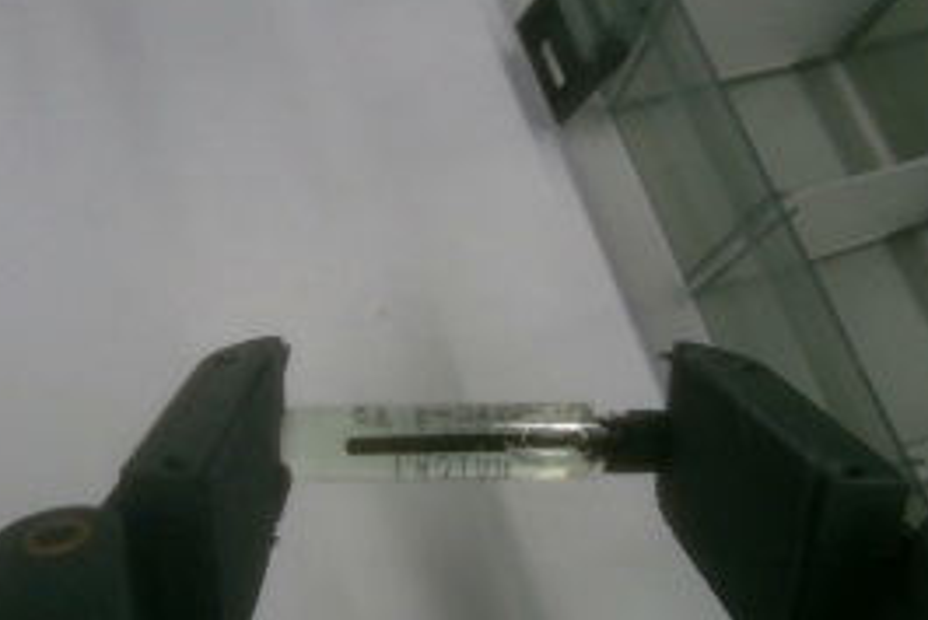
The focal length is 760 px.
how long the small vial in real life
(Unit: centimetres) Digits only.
3.6
